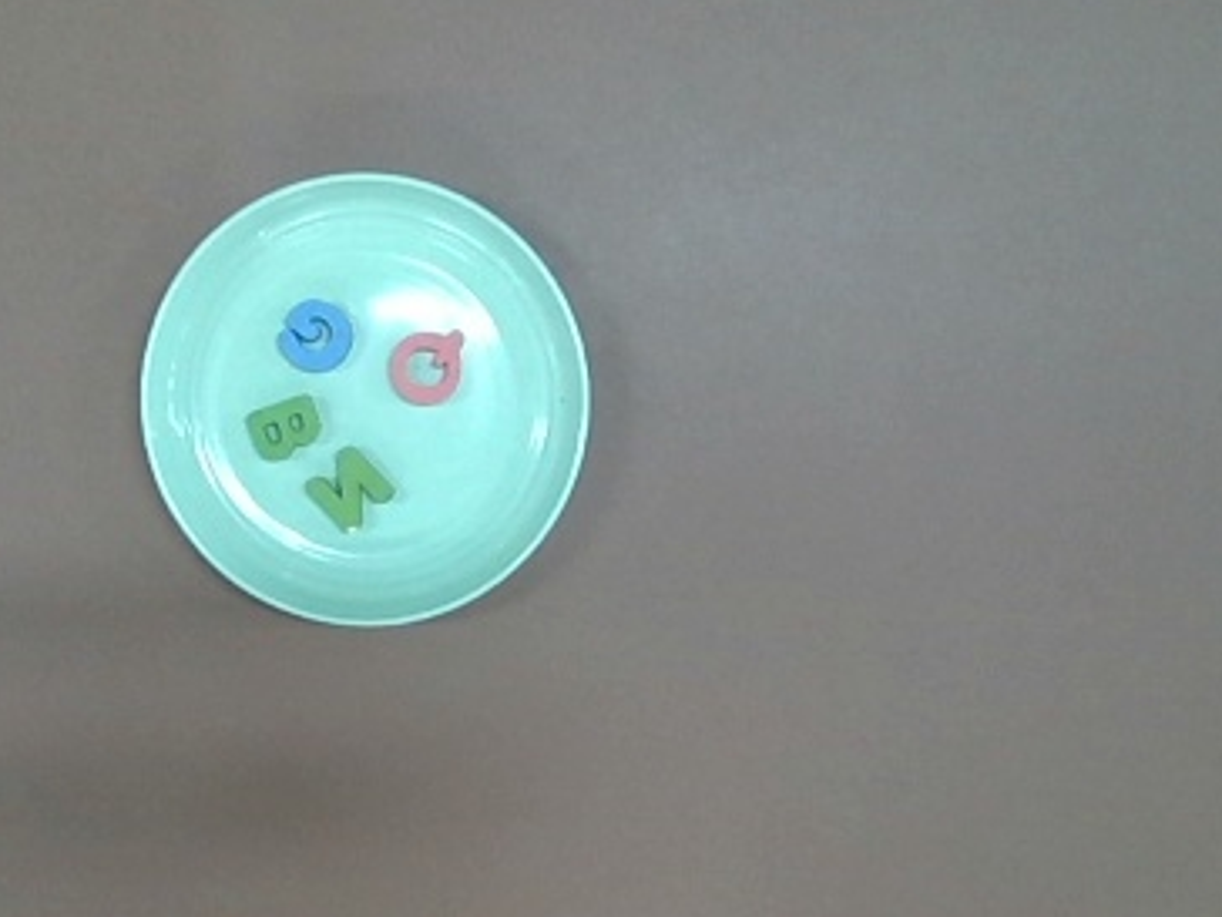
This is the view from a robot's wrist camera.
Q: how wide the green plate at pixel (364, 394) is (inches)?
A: 7.8
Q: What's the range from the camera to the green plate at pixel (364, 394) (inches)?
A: 23.5
